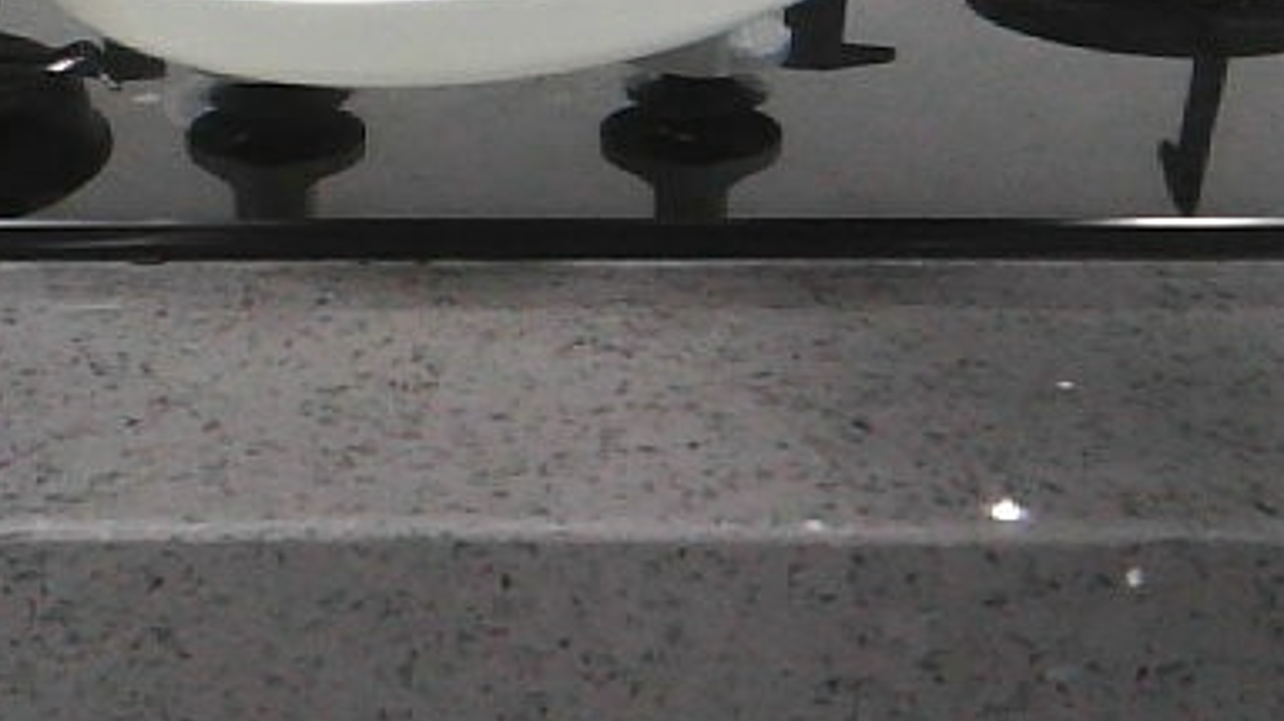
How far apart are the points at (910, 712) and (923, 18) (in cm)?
62.6
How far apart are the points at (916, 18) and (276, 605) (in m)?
0.657
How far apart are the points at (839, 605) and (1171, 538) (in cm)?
4.7
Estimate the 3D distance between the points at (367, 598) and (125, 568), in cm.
3.5
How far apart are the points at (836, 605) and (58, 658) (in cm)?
11.3
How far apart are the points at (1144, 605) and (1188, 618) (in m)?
0.007
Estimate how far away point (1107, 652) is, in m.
0.237
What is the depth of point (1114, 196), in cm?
85.4
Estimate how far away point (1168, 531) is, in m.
0.231
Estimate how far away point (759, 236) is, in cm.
31.0
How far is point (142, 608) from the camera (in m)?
0.237
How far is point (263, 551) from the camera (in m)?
0.234
